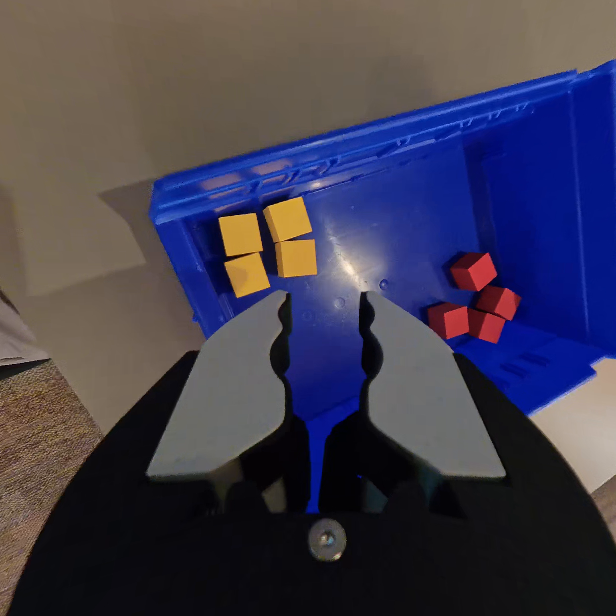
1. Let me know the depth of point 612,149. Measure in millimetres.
Along the camera's viewing axis, point 612,149 is 207 millimetres out.
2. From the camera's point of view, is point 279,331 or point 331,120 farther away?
Ranking point 331,120 and point 279,331 by depth, the farther comes out as point 331,120.
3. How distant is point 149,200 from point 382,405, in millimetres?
The distance separating point 382,405 and point 149,200 is roughly 220 millimetres.
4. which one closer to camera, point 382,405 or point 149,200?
For point 382,405 versus point 149,200, closer to the camera is point 382,405.
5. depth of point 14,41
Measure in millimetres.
In camera coordinates, point 14,41 has a depth of 200 millimetres.
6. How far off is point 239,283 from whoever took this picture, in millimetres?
Seen from the camera, point 239,283 lies at a depth of 228 millimetres.
